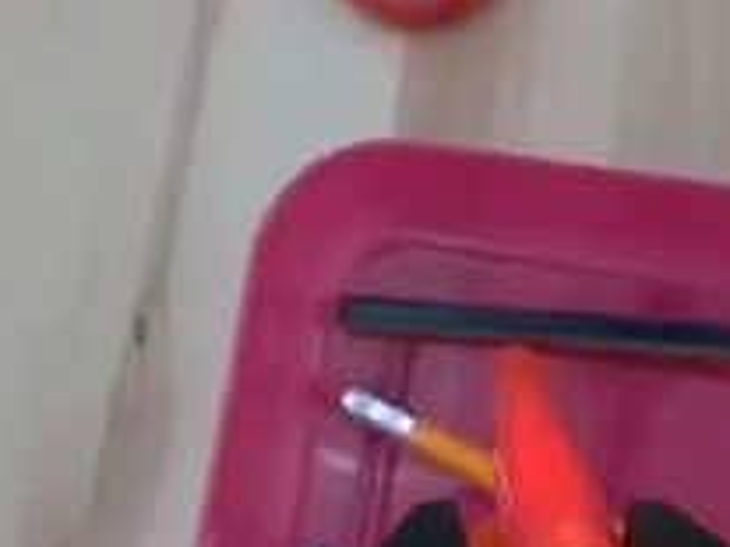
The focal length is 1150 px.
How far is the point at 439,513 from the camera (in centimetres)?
10.3

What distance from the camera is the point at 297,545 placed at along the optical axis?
228 mm

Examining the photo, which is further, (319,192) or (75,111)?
(75,111)

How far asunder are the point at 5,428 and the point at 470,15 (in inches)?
5.18

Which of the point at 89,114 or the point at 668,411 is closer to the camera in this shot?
the point at 668,411

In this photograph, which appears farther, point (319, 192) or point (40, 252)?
point (40, 252)

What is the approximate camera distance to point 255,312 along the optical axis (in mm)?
212

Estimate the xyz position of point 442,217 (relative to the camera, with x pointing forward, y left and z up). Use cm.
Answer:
(23.7, -1.6, 1.1)

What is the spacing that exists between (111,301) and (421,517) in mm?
155

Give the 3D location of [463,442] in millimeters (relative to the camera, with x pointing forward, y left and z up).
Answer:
(225, -20, -34)

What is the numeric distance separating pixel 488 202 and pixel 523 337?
0.028 meters

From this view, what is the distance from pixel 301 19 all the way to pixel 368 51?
0.054 feet

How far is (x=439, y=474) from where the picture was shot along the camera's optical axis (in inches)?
8.93

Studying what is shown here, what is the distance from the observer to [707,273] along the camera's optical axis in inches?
9.11

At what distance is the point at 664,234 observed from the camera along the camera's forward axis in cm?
22.7

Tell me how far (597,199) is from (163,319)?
0.304 feet

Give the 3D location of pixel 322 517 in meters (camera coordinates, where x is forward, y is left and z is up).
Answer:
(0.229, 0.008, -0.049)

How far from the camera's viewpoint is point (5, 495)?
0.779 feet

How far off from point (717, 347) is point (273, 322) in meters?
0.088

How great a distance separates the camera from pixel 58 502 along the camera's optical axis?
0.774 ft

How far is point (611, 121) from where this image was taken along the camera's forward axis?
24.2 centimetres
